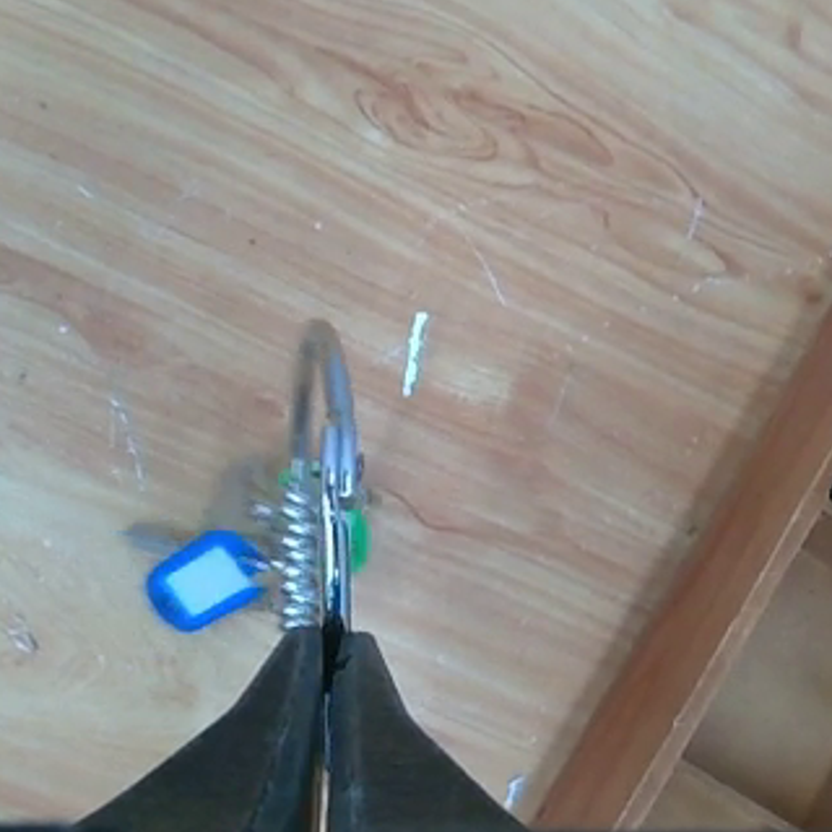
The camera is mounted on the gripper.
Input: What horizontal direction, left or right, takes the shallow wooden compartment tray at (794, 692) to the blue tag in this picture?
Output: left
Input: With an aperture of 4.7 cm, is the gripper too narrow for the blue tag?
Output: no
